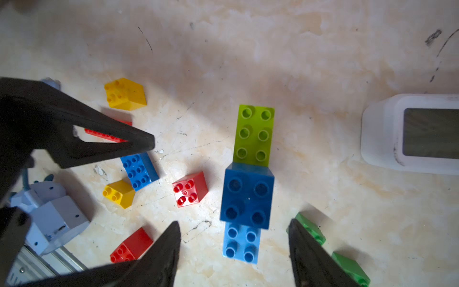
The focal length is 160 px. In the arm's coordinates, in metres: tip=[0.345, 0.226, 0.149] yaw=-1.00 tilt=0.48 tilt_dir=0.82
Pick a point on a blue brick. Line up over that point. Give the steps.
Blue brick: pixel (249, 180)
Spot straight below the gripper: (233, 227)
Gap right in the image ≈ 0.010 m
Gap up in the image ≈ 0.027 m
Image right, in the arm's axes = (cos(yaw), sin(yaw)) = (cos(-1.00), sin(-1.00)) = (0.540, -0.841)
Image up, in the arm's axes = (-sin(yaw), cos(yaw)) = (0.841, 0.540)
Move = gap right × image right + gap up × image up = 0.010 × (0.540, -0.841) + 0.027 × (0.841, 0.540) = (0.028, 0.006) m
Target = tip + move = (0.345, 0.226) + (0.028, 0.006) = (0.373, 0.232) m
Distance to move = √(0.028² + 0.006²) = 0.029 m
Lined up before moving (within 0.02 m)? 0.029 ≥ 0.02, so no
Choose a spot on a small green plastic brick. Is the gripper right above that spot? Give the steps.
Small green plastic brick: pixel (255, 118)
Spot straight below the gripper: (233, 227)
Gap right in the image ≈ 0.015 m
Gap up in the image ≈ 0.069 m
Image right, in the arm's axes = (cos(yaw), sin(yaw)) = (cos(-1.00), sin(-1.00)) = (0.540, -0.841)
Image up, in the arm's axes = (-sin(yaw), cos(yaw)) = (0.841, 0.540)
Move = gap right × image right + gap up × image up = 0.015 × (0.540, -0.841) + 0.069 × (0.841, 0.540) = (0.066, 0.025) m
Target = tip + move = (0.345, 0.226) + (0.066, 0.025) = (0.411, 0.251) m
Distance to move = √(0.066² + 0.025²) = 0.071 m
Lined up (within 0.02 m)? 0.071 ≥ 0.02, so no
